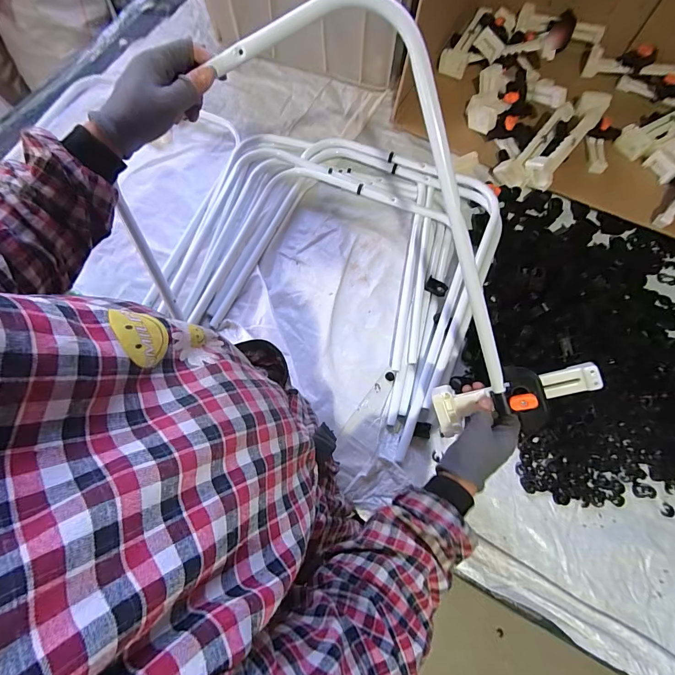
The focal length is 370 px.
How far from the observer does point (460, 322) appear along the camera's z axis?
63.1 cm

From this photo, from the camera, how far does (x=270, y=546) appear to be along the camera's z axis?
0.20m

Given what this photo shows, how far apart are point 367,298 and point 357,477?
12.68 inches

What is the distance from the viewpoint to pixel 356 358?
0.66m

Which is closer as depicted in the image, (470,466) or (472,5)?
(470,466)

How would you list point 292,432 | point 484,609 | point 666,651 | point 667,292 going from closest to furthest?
point 292,432 → point 666,651 → point 667,292 → point 484,609

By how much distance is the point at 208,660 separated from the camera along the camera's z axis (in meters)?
0.14

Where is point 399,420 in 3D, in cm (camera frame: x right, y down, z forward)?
(10.4, 13.9, 61.6)

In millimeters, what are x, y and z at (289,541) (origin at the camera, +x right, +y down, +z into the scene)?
(-28, 121, 217)

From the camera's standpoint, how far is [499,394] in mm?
462

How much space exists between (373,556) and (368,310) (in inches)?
16.97

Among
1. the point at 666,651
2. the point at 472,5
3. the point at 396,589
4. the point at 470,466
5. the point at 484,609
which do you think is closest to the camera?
the point at 396,589

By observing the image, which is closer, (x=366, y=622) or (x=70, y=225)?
(x=366, y=622)

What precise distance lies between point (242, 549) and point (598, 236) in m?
0.87

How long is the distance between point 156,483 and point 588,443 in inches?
26.51

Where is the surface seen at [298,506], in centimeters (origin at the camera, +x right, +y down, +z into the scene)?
(-2.6, 11.2, 24.2)

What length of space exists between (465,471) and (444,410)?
9.4 cm

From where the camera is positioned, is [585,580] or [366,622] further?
[585,580]

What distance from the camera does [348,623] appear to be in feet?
0.92

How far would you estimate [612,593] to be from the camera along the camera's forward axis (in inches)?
21.53

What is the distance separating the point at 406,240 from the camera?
0.76 metres

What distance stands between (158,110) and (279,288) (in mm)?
367

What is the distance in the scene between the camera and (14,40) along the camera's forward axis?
1.19 m
